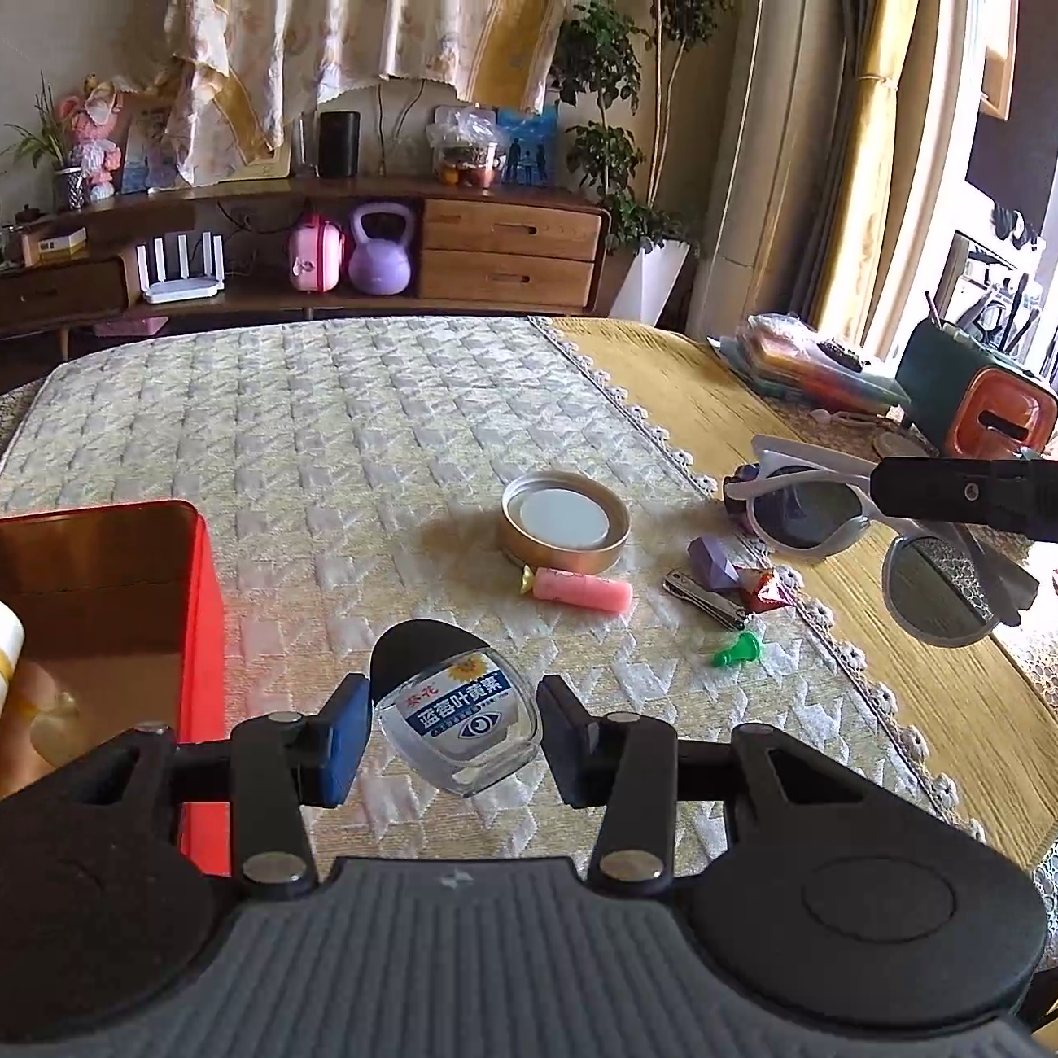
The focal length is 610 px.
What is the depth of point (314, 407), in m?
0.456
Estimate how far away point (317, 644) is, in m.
0.285
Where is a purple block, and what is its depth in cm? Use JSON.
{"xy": [710, 563], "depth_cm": 33.4}
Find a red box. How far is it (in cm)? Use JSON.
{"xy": [114, 592], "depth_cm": 28.1}
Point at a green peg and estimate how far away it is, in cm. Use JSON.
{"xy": [746, 648], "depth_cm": 29.0}
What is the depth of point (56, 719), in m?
0.194
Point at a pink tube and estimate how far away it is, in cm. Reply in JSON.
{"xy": [552, 585], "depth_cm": 31.2}
